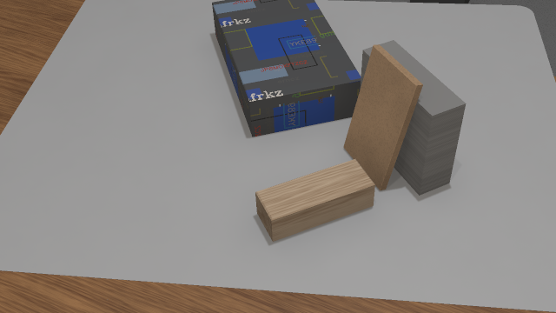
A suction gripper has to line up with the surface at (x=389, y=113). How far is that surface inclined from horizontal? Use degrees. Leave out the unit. 77
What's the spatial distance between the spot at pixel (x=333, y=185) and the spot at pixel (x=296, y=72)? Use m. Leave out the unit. 0.14
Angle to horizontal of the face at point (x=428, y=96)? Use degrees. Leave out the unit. 0
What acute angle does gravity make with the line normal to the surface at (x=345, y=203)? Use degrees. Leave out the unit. 90
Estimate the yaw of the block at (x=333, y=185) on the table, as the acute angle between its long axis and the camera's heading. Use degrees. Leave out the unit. 69
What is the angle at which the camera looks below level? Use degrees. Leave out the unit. 43
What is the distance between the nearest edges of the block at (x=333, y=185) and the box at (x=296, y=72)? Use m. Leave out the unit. 0.08
